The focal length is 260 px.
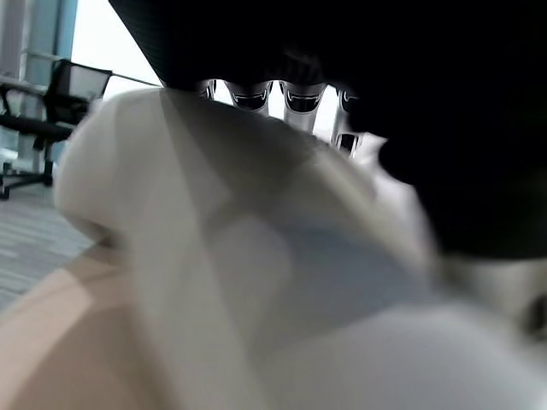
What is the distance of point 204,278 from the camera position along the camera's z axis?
0.243ft

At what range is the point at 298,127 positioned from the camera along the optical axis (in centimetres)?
11.2

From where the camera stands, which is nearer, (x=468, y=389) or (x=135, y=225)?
(x=468, y=389)

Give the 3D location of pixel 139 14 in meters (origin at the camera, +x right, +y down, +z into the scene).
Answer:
(-0.033, -0.046, 0.060)

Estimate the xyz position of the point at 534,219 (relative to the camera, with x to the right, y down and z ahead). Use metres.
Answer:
(0.067, 0.002, 0.068)

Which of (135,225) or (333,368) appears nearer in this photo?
(333,368)

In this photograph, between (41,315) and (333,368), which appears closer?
(333,368)

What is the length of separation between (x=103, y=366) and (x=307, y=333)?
0.064 m

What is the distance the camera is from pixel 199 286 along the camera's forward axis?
0.074 meters

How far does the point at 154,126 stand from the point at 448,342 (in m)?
0.114

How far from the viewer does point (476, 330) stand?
72mm

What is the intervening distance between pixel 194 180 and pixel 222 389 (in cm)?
6.1

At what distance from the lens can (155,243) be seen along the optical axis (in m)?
0.085

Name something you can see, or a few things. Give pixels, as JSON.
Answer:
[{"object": "office chair", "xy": [52, 99]}]

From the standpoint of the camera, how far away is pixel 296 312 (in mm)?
66

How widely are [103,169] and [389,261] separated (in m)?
0.113

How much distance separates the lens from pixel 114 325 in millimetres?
83

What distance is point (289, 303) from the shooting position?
0.067 meters
